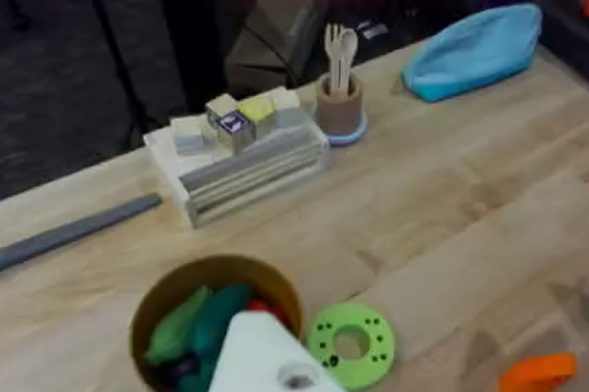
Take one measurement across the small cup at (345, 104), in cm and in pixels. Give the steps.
True size ≈ 5.7 cm
Edges: (316, 104), (361, 104)
Size in the image = 361 − 316 = 45 px
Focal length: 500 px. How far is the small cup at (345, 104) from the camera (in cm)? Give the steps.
Depth = focal length × true size ÷ size in the image = 500 × 5.7 ÷ 45 = 63.3 cm
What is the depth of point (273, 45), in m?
1.96
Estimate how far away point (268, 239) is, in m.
0.57
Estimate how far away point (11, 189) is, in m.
1.64
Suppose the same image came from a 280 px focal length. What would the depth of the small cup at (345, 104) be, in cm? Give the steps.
Depth = focal length × true size ÷ size in the image = 280 × 5.7 ÷ 45 = 35.5 cm
